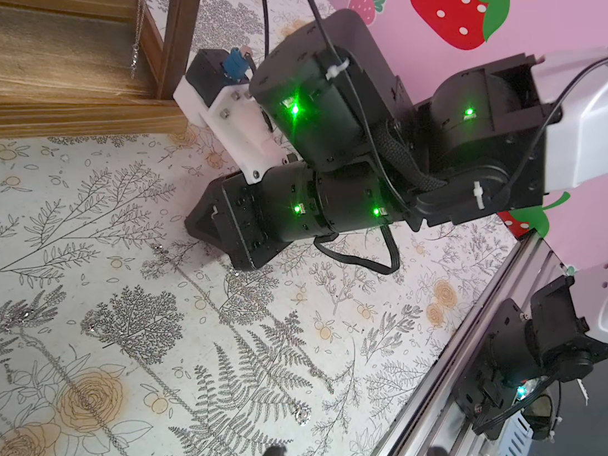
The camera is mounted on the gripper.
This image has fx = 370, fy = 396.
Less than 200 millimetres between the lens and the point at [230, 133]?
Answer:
no
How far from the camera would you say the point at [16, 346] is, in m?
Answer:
about 0.279 metres
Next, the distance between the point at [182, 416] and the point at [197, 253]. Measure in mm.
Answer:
about 128 millimetres
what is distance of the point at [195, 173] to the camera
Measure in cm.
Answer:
about 39.7 centimetres
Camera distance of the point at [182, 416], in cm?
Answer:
about 29.0 centimetres
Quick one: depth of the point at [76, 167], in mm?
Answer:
about 357 millimetres
